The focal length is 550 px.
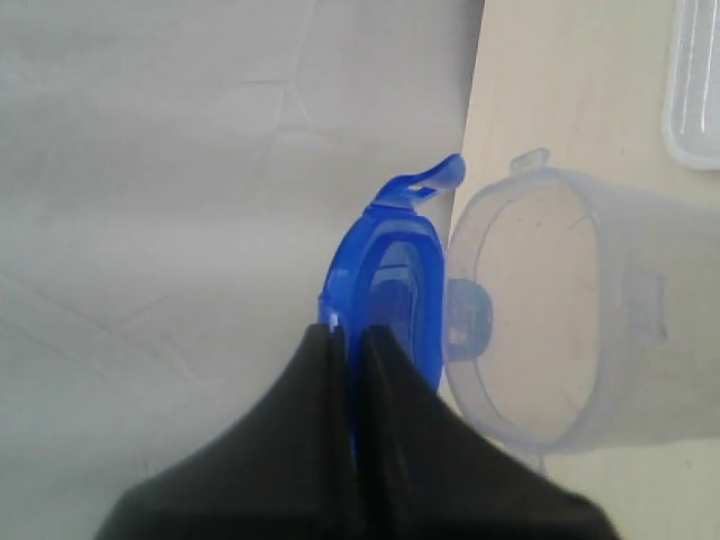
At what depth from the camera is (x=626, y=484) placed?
32.3 centimetres

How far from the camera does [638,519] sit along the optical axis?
1.023 ft

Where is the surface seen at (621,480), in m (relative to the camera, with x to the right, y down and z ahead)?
(0.154, 0.138, 0.326)

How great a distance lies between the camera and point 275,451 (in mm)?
68

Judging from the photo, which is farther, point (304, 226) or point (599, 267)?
point (304, 226)

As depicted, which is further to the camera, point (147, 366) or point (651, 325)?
point (147, 366)

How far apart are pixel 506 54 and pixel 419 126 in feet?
0.33

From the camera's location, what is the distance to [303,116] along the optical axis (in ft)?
1.67

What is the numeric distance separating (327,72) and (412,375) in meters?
0.46

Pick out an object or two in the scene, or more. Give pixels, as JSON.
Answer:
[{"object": "clear container", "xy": [563, 326]}, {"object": "blue lid", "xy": [396, 271]}]

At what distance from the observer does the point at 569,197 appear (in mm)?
391

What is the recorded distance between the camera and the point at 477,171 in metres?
0.52

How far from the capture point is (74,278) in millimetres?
475

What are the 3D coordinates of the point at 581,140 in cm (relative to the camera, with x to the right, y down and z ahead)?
(15.4, -7.2, 38.5)

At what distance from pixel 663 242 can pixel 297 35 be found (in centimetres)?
35.2

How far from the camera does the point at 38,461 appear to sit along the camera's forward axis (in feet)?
1.57

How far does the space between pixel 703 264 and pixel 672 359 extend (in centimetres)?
5.4
